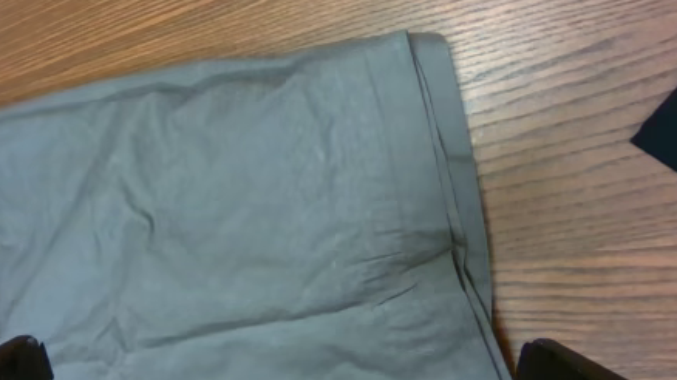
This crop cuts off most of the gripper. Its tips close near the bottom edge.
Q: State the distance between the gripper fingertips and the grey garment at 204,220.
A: From the fingertips, the distance to the grey garment at 204,220 comes to 11.6 in.
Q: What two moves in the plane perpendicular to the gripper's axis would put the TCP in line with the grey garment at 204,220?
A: In the gripper's own frame, pointing the fingers straight at the grey garment at 204,220 calls for a shift of 2.4 in to the left and 4.6 in down.
